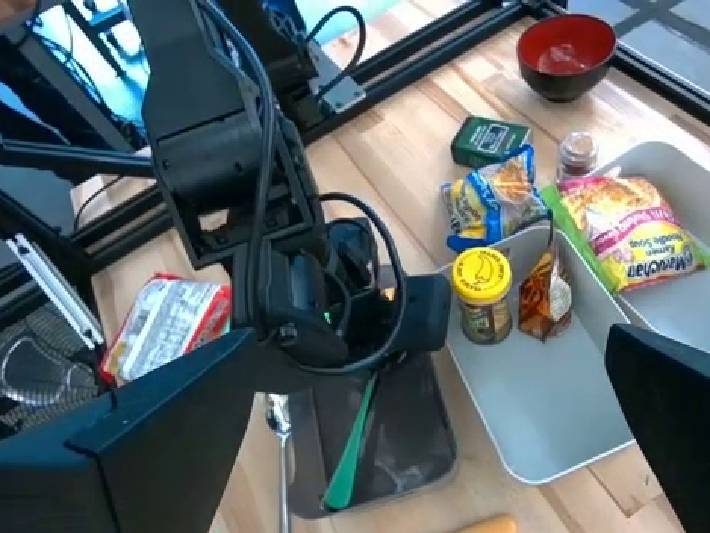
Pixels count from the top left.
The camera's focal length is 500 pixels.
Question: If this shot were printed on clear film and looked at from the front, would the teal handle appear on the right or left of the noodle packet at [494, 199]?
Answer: left

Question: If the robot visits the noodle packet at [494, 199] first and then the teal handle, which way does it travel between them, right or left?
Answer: left

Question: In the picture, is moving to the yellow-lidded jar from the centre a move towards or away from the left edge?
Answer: away from

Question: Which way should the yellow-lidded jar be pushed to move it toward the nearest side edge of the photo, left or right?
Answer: right

